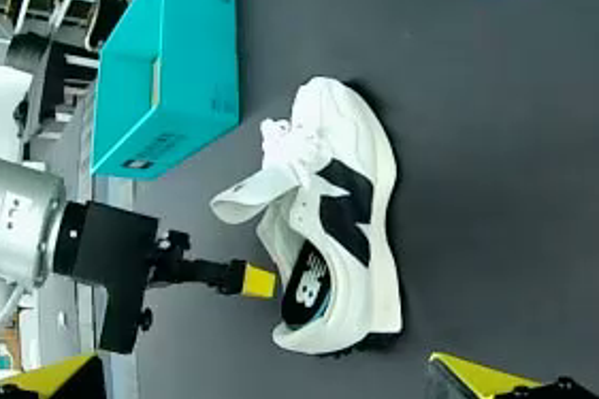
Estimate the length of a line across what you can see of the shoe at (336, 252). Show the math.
Physical size: about 23.1 cm
Edge pixels: (276, 122), (374, 333)
Size in the image = sqrt((374 - 276)^2 + (333 - 122)^2) = 233 px
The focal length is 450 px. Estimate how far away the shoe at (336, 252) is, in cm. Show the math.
Depth = focal length * physical size / size in the image = 450 * 23.1 / 233 = 44.6 cm
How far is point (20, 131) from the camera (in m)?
4.26
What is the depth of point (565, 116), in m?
0.30
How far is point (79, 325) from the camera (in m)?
1.48
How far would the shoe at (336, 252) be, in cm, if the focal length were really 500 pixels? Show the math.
Depth = focal length * physical size / size in the image = 500 * 23.1 / 233 = 49.6 cm
